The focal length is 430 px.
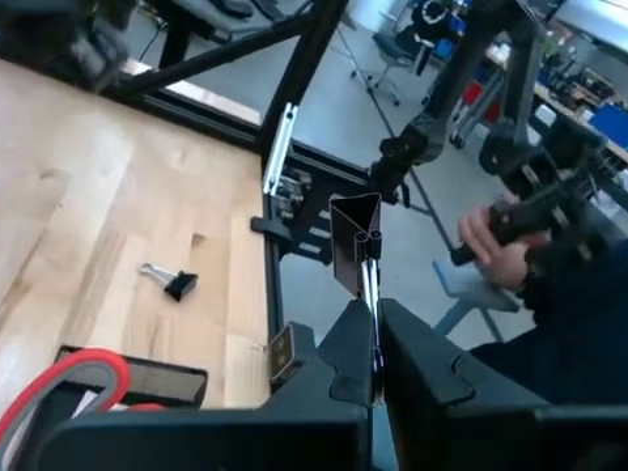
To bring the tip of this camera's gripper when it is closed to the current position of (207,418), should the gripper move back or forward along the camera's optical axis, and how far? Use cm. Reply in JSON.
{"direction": "back", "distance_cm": 7.3}

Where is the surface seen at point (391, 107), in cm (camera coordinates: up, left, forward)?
(137.8, -84.1, 456.0)

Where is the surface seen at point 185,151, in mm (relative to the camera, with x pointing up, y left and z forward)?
(125, 191, 635)

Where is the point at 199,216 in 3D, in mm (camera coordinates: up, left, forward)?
(24, 144, 540)

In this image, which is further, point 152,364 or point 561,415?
point 152,364

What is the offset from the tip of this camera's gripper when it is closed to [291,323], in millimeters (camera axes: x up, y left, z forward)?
(-63, 36, 292)

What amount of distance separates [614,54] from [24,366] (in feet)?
19.136

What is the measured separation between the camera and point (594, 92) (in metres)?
4.063

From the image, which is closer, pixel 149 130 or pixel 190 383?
pixel 190 383

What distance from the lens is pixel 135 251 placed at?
45.1cm

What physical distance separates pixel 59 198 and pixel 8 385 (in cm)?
21.7

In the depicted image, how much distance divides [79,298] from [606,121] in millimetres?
4261

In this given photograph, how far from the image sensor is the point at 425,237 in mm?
2821

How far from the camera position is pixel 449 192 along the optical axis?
3.634 metres

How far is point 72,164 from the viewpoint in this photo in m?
0.504

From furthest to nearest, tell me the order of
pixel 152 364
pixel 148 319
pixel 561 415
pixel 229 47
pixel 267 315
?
1. pixel 229 47
2. pixel 267 315
3. pixel 148 319
4. pixel 152 364
5. pixel 561 415

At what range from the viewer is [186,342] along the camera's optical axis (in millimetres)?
397

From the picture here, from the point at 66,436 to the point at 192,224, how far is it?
1.656 feet

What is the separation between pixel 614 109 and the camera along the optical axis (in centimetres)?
346.1

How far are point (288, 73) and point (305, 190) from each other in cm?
21.4

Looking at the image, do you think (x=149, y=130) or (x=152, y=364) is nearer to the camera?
(x=152, y=364)

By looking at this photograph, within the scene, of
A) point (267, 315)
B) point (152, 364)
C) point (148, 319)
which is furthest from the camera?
point (267, 315)

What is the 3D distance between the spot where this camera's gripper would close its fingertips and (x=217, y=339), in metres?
0.335

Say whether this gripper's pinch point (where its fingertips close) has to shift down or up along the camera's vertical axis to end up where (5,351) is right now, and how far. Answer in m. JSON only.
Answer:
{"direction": "down", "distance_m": 0.066}

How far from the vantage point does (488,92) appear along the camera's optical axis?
14.727ft

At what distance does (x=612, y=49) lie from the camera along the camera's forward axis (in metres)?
4.543

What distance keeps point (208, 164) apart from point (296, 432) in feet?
2.076
